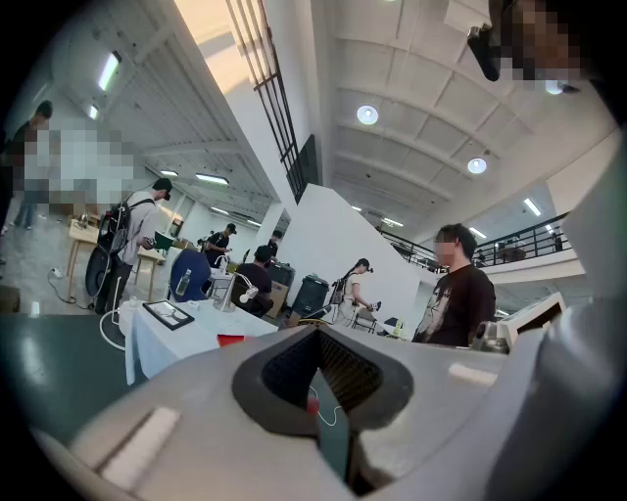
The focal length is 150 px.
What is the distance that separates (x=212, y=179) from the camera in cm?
281.0

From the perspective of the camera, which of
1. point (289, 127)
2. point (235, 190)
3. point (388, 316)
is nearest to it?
point (289, 127)

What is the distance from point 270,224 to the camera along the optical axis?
10.110 feet

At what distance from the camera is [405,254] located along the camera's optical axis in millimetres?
4779

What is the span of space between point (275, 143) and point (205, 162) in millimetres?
1952

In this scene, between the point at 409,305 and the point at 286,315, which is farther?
the point at 409,305

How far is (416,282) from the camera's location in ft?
10.982

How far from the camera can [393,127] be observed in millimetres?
3199

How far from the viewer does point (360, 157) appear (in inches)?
177.36

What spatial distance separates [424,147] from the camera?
3184 mm

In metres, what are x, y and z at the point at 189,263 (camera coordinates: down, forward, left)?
(0.115, 1.180, 1.201)

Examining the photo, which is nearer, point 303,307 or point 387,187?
point 303,307

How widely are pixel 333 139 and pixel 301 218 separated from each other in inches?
122.18

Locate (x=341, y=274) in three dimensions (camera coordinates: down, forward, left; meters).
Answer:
(0.537, 3.432, -0.640)

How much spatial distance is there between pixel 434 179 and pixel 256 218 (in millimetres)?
6407

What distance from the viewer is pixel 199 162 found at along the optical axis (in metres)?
2.773

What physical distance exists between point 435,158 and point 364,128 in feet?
7.576

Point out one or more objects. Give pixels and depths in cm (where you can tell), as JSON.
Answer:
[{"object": "table", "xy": [187, 336], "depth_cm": 42.2}, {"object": "red tray", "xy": [232, 340]}]
